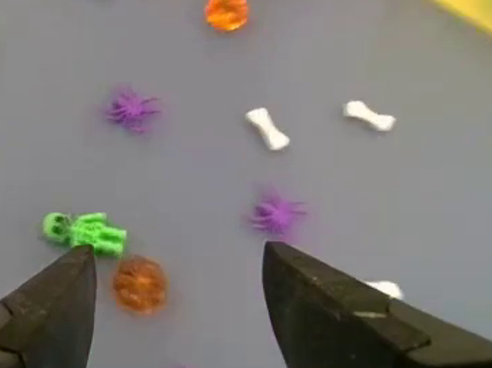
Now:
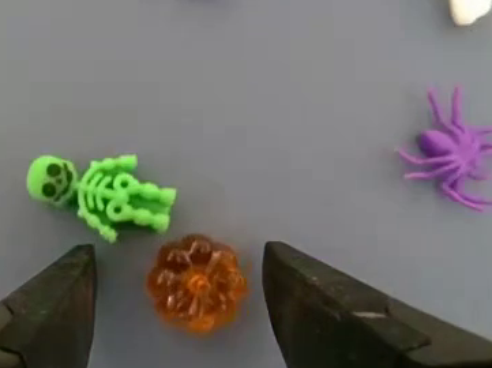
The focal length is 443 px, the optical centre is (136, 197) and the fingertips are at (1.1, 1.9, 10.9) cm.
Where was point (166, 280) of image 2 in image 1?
[124, 282]
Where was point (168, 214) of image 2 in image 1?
[122, 245]
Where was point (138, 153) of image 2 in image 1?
[105, 211]
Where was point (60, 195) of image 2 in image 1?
[63, 233]
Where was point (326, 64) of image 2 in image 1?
[203, 169]
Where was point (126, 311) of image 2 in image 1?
[100, 305]
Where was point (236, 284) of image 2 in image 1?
[164, 285]
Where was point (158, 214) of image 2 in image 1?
[117, 245]
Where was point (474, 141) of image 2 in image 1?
[286, 208]
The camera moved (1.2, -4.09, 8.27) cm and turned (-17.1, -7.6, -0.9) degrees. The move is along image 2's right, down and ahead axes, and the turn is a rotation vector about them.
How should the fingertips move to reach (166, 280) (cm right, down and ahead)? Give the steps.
Match in image 1: (124, 282)
Lens distortion: small
Corrected for the turn = (124, 282) rotated by (17.1, 7.6, 0.9) degrees = (183, 149)
Shift in y = 149 - 280 = -131 px
Pixels from centre = 149 - 197 = -48 px
Depth = (focal length * move down - pixels from centre * move ahead) / shift = (443 * (-4.09) - (-48) * 8.27) / (-131) = (-1811.87 - (-396.96)) / (-131) = -1414.91 / (-131) = 10.8 cm
Right of the camera = (x - centre x) * depth / focal length = (166 - 136) * 10.8 / 443 = 0.7 cm
Down from the camera = (y - centre y) * depth / focal length = (280 - 197) * 10.8 / 443 = 2.0 cm
Offset = (right, down, depth) - fingertips = (0.7, 2.0, 10.8) - (1.1, 1.9, 10.9) = (-0.4, 0.1, -0.1) cm
Would closing now pinch that exact spot? yes
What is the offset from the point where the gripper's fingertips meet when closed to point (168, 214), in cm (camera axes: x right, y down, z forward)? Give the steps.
Match in image 1: (122, 245)
Lens distortion: small
Corrected for the turn = (122, 245) rotated by (17.1, 7.6, 0.9) degrees = (182, 112)
Shift in y = 112 - 214 = -102 px
Pixels from centre = 112 - 197 = -85 px
Depth = (focal length * move down - pixels from centre * move ahead) / shift = (443 * (-4.09) - (-85) * 8.27) / (-102) = (-1811.87 - (-702.95)) / (-102) = -1108.92 / (-102) = 10.9 cm
Right of the camera = (x - centre x) * depth / focal length = (168 - 136) * 10.9 / 443 = 0.8 cm
Down from the camera = (y - centre y) * depth / focal length = (214 - 197) * 10.9 / 443 = 0.4 cm
Offset = (right, down, depth) - fingertips = (0.8, 0.4, 10.9) - (1.1, 1.9, 10.9) = (-0.3, -1.5, 0.0) cm
Would closing now pinch that exact spot? maybe
